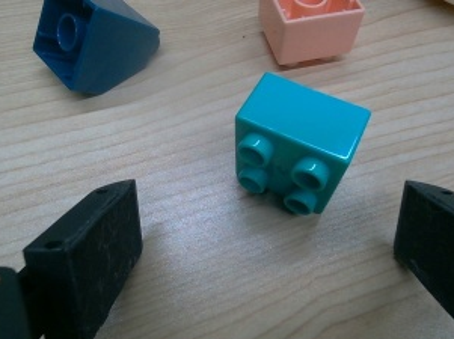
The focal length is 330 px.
Q1. Suppose the photo fades out column by column, beginning on the left. Is the teal brick at pixel (302, 142) gone before the middle of the picture?
A1. No

Q2. If the photo were cut vertically halfway between the dark blue wedge and the salmon brick at pixel (309, 26), would the salmon brick at pixel (309, 26) be on the left or right piece?
A2. Right

Q3. To slide the teal brick at pixel (302, 142) toward the dark blue wedge, which way do I push it, right or left, from the camera's view?
A3. Left

Q4. With a dark bar growing down from the image's top, would the teal brick at pixel (302, 142) stay uncovered longer than the dark blue wedge?
A4. Yes

Q5. If this photo were printed on thin paper and viewed from the printed side, on which side would the salmon brick at pixel (309, 26) be: right or left?
A5. Right

